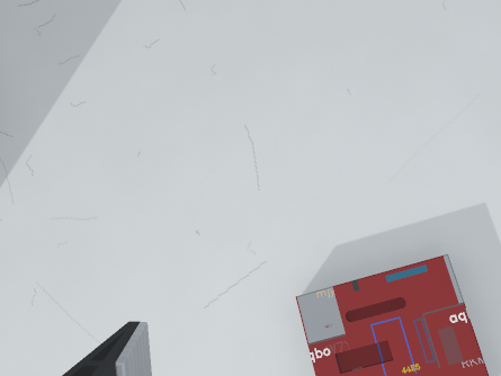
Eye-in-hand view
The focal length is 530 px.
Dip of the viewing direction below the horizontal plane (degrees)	70 deg
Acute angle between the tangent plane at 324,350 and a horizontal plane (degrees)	0 deg
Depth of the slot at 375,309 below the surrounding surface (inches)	0.2 in
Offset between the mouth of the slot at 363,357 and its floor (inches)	0.2 in
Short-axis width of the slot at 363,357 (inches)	0.3 in
